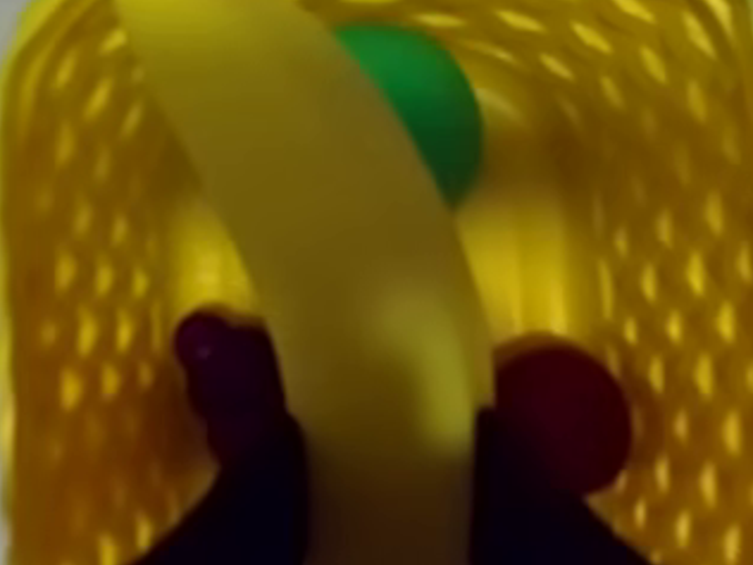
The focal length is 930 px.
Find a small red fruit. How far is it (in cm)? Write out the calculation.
Location: (568, 408)
Edges: (520, 349), (615, 474)
Size in the image = sqrt((615 - 520)**2 + (474 - 349)**2) = 157 px
Actual size ~ 4.4 cm
Distance from the camera = focal length * actual size / size in the image = 930 * 4.4 / 157 = 26.1 cm
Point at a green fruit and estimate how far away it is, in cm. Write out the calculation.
Location: (427, 101)
Edges: (379, 24), (478, 170)
Size in the image = sqrt((478 - 379)**2 + (170 - 24)**2) = 176 px
Actual size ~ 4.6 cm
Distance from the camera = focal length * actual size / size in the image = 930 * 4.6 / 176 = 24.3 cm
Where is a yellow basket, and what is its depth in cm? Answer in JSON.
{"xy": [744, 120], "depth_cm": 20.7}
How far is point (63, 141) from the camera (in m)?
0.194
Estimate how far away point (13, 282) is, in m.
0.172
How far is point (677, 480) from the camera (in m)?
0.244
